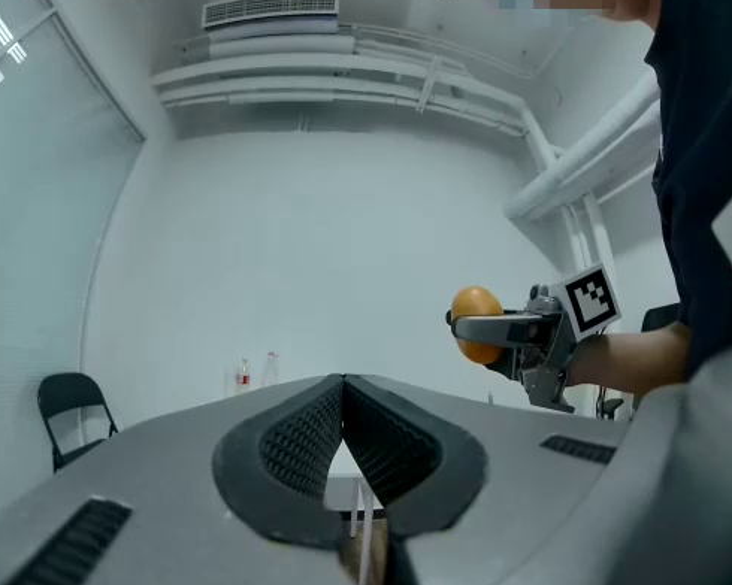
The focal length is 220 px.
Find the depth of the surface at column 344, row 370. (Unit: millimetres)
About 1231 millimetres
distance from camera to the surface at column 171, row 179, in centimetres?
About 126.6 centimetres
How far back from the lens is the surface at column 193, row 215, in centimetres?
About 125.2 centimetres
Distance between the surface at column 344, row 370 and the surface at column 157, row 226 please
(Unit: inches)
About 65.0 inches
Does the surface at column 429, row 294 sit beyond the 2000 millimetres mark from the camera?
No
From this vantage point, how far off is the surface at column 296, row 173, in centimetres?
About 142.7 centimetres
